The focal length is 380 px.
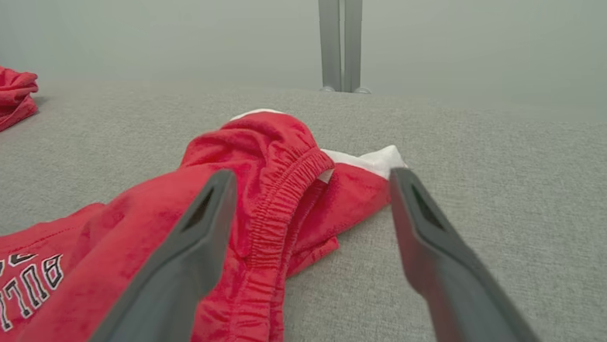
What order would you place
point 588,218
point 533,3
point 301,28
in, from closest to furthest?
point 588,218
point 533,3
point 301,28

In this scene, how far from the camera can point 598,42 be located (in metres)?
0.58

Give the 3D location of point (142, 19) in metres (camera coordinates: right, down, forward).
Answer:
(-0.344, -0.324, 0.795)

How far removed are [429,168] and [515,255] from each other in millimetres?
91

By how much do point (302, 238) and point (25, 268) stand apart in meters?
0.16

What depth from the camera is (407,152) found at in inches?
12.66

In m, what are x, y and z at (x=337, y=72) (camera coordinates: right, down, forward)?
(0.067, -0.192, 0.743)

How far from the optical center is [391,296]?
0.21 metres

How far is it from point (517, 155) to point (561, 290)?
13.1 cm

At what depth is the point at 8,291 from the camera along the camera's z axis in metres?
0.21

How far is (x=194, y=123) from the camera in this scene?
389mm

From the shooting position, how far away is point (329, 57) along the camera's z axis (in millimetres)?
730

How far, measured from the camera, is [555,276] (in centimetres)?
21.8

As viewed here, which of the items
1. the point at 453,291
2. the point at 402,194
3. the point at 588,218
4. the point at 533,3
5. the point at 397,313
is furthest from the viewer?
the point at 533,3

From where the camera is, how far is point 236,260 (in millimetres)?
193

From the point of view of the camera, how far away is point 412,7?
2.080 feet

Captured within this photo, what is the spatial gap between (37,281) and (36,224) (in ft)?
0.29

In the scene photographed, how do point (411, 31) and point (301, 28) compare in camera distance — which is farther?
point (301, 28)

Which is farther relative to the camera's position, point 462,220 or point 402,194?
point 462,220

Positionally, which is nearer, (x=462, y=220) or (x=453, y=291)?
(x=453, y=291)

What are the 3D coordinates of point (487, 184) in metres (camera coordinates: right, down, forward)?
(0.134, 0.010, 0.282)

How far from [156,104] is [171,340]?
1.356ft

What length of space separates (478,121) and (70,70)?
0.96 m
